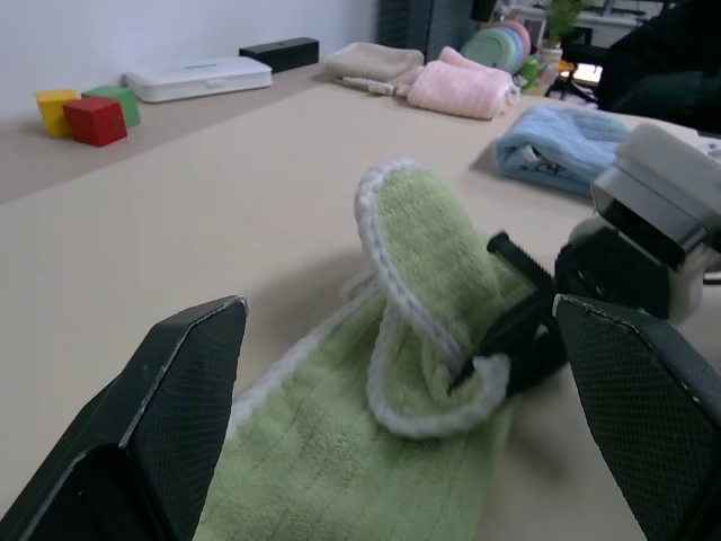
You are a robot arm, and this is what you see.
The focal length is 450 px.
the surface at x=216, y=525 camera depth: 0.159 meters
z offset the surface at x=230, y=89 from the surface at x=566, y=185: 0.197 meters
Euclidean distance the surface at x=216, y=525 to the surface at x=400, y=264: 0.133 meters
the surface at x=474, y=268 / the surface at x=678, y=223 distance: 0.091 meters
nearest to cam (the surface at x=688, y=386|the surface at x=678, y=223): the surface at x=688, y=386
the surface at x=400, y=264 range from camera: 0.218 meters
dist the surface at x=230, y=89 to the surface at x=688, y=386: 0.700 meters
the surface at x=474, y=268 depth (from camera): 0.235 meters
